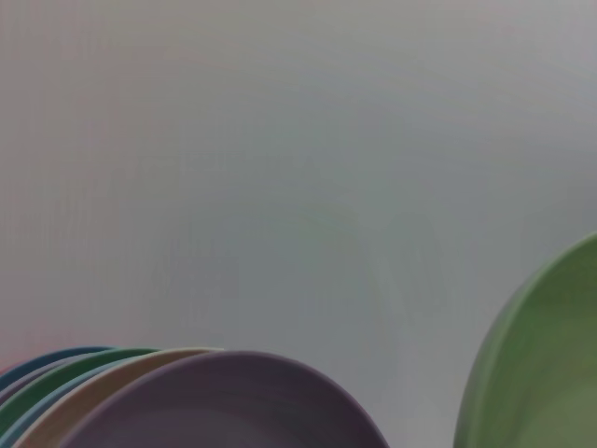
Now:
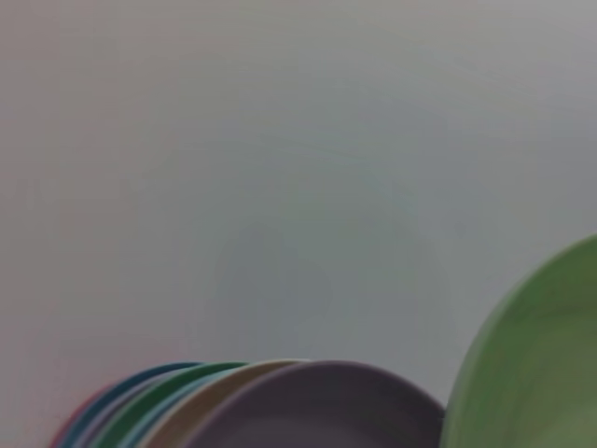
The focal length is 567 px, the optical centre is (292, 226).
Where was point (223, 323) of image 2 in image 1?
[146, 309]
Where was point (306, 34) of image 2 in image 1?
[257, 16]
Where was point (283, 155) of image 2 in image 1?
[223, 139]
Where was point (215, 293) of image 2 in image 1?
[139, 277]
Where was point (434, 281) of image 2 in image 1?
[366, 279]
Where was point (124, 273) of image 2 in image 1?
[41, 249]
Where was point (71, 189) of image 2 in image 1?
out of view
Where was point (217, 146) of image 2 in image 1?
[154, 122]
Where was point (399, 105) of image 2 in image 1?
[346, 100]
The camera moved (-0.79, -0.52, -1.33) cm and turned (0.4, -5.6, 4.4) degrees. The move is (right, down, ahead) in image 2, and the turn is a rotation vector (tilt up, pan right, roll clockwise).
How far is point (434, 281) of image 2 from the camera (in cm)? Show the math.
In image 1: (366, 279)
Lens distortion: small
With the camera's turn undone = (366, 279) rotated by (-0.4, 5.6, -4.4) degrees = (427, 276)
Parallax in x = 427 - 434 = -7 px, too small to triangulate
Depth: about 50.5 cm
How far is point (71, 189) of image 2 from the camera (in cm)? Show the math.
In image 1: out of view, so can't triangulate
Depth: about 45.2 cm
